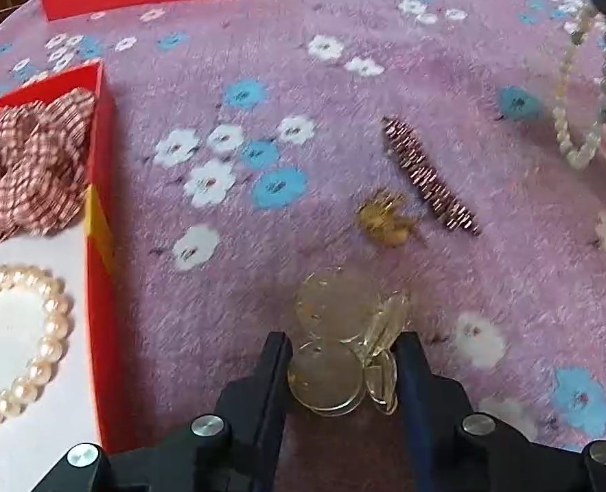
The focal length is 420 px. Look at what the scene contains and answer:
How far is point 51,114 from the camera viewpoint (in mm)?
167

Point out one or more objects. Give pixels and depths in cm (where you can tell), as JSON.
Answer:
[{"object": "checked scrunchie", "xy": [25, 176], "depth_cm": 14.5}, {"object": "gold brooch", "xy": [386, 220], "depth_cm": 16.4}, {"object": "open red tray", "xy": [101, 162]}, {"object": "pearl bracelet", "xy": [4, 344]}, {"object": "clear round-disc hair clip", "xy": [341, 337]}, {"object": "dark glittery hair clip", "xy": [427, 176], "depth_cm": 17.2}]

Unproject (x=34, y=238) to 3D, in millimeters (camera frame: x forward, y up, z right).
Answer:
(164, 3, -123)

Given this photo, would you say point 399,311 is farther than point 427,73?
No

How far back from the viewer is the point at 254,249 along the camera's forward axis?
161 mm

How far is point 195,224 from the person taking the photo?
0.170 metres

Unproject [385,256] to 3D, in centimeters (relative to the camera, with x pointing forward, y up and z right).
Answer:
(15.5, -0.4, 3.1)

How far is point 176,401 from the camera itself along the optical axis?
0.415 feet

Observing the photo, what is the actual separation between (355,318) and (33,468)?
12.5cm

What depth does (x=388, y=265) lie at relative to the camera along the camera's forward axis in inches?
6.02

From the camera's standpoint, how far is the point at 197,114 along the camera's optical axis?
217mm

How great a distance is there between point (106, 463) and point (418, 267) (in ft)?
0.397

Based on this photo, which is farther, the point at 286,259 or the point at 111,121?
the point at 111,121

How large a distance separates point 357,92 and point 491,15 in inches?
7.26

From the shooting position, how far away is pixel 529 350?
5.01 inches

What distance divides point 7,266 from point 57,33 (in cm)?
30.7

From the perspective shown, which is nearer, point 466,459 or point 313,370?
point 466,459

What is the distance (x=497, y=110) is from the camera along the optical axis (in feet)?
0.683
